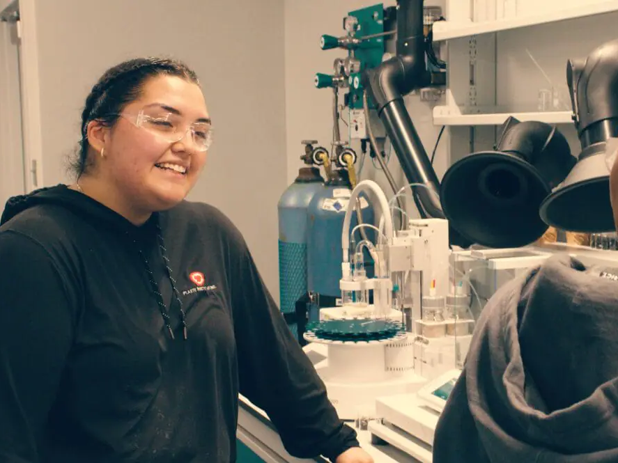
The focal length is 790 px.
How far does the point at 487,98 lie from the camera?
7.85 ft

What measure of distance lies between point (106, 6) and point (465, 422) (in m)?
2.78

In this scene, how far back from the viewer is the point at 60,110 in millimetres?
3182

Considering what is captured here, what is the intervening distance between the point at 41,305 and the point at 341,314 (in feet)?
2.87

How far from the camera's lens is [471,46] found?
2.37 meters

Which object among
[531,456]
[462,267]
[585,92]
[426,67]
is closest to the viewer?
[531,456]

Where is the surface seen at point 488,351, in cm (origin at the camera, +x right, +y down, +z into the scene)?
(21, 14, 91)

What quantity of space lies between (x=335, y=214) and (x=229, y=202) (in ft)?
2.72

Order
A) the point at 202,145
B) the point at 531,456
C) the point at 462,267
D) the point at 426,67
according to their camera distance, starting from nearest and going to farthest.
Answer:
the point at 531,456 → the point at 202,145 → the point at 462,267 → the point at 426,67

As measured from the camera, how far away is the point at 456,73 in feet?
7.71

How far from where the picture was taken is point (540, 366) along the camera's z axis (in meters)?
0.87

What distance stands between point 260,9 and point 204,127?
84.5 inches

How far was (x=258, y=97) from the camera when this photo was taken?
3.62 meters

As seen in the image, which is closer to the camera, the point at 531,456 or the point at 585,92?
the point at 531,456

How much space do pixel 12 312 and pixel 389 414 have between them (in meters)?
0.78

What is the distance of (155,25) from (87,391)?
2295 mm

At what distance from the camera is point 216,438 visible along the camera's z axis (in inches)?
62.0

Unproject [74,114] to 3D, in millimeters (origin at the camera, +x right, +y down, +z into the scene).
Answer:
(-959, -478, 3201)

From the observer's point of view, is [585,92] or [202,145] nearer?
[585,92]

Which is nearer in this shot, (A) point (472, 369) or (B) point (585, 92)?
(A) point (472, 369)

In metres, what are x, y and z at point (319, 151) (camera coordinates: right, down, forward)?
(0.04, -0.32, 3.14)

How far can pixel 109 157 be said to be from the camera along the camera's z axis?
1540 millimetres

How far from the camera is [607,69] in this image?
135cm
